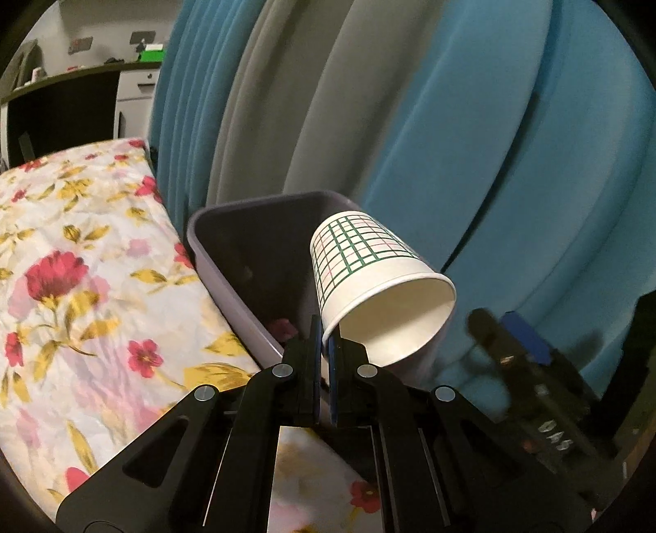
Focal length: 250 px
Q1. Report the depth value at the spot at (285, 405).
A1. 0.067 meters

Q2. Give me the range from the camera to the spot at (457, 142).
A2. 0.232 meters

Q3. In this picture, how far from the camera is the spot at (349, 187)?
A3. 0.360 meters

Q4. Give me the depth of the spot at (418, 74).
A4. 0.242 meters

Q5. Judging from the image, how far is the spot at (285, 405) from the spot at (418, 74)?
A5. 0.363 meters

Q6. in the picture how much farther away the spot at (235, 183) is than the spot at (303, 393)
A6. 0.326 meters

Q7. In this picture, how far from the camera is the spot at (135, 110)?
A7. 0.769 meters

